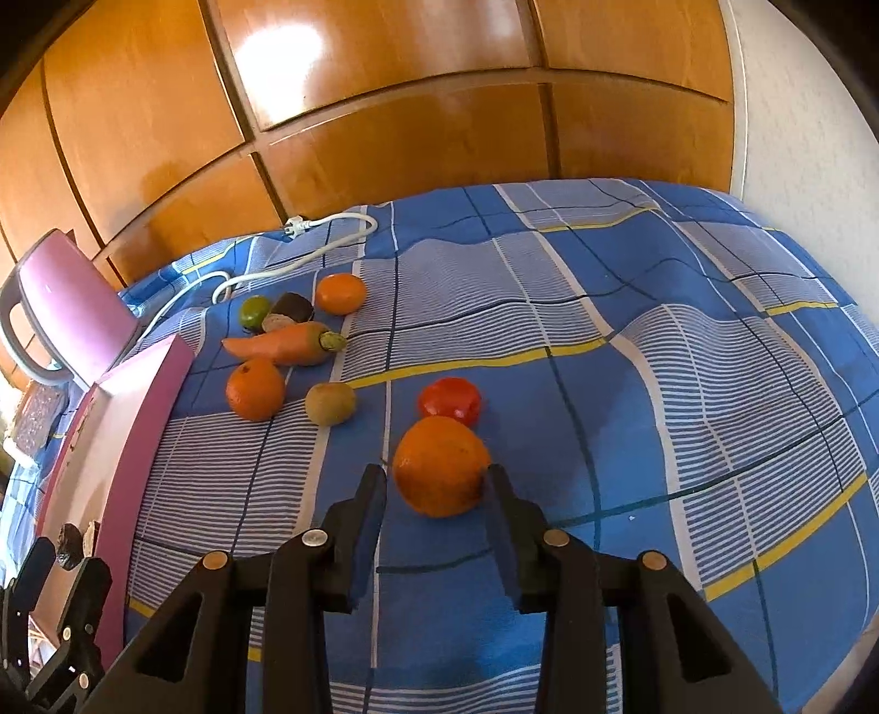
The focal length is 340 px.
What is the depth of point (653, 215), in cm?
25.1
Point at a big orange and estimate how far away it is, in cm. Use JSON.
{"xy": [440, 466], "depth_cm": 11.2}
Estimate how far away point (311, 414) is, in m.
0.176
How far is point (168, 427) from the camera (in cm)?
21.4
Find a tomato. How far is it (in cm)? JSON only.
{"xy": [450, 400], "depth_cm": 15.5}
